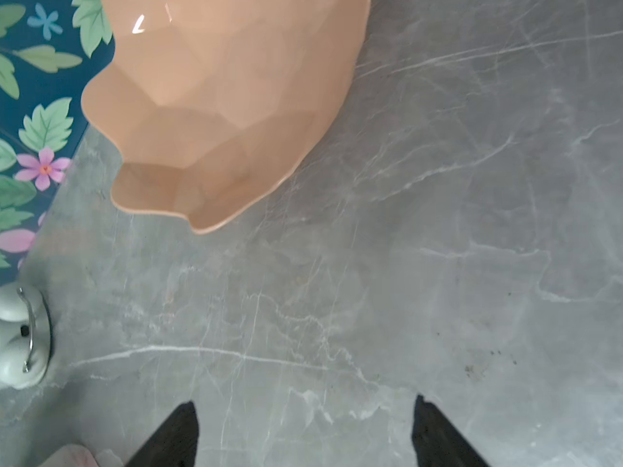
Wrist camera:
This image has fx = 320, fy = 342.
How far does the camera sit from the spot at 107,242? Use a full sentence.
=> The distance between the lens and the spot at 107,242 is 35.3 cm.
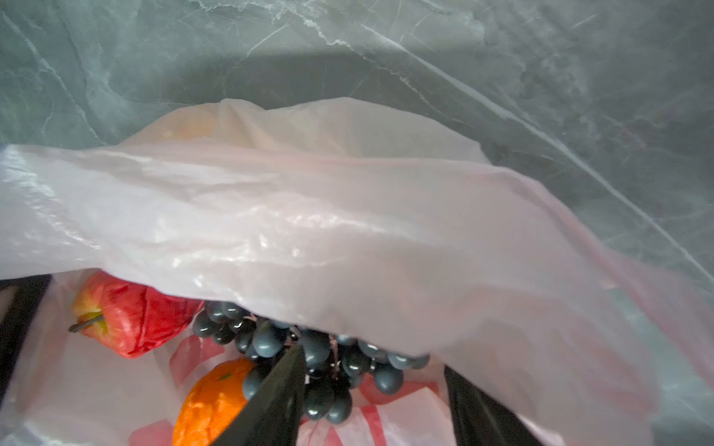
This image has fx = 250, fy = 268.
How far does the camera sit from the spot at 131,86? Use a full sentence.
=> The distance between the lens and the spot at 131,86 is 23.5 cm.
